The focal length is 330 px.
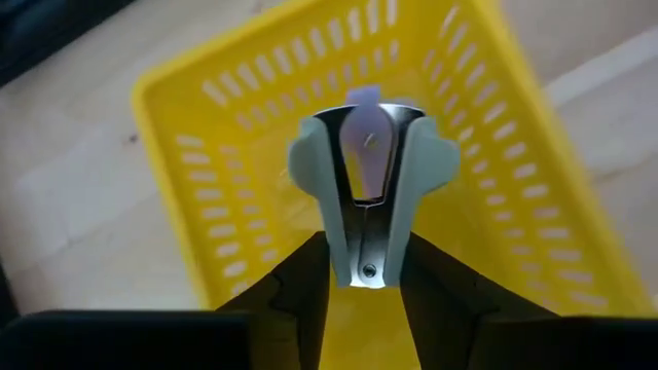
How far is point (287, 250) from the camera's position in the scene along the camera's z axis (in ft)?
0.497

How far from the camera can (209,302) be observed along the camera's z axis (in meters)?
0.100

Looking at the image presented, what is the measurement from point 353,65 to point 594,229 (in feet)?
0.326

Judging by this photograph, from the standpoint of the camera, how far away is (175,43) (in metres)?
0.171

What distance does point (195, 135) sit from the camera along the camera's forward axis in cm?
12.5

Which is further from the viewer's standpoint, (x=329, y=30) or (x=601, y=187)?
(x=601, y=187)

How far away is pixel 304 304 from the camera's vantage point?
6.3 cm

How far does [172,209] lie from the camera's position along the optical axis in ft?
0.339

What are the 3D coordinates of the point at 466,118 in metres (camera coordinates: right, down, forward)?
(0.052, -0.027, 0.128)

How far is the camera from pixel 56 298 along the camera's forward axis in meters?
0.169

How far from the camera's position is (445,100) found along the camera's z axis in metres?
0.138

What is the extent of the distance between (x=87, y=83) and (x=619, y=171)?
10.23 inches

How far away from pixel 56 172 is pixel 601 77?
0.881ft

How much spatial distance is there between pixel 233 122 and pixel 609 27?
0.168m

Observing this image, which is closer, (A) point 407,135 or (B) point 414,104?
(A) point 407,135

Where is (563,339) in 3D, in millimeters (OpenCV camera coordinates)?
(28, 18, 39)

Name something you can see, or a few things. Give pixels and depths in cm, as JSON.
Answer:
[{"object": "grey stapler remover", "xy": [331, 195], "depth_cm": 9.1}]

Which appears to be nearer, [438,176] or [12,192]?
[438,176]
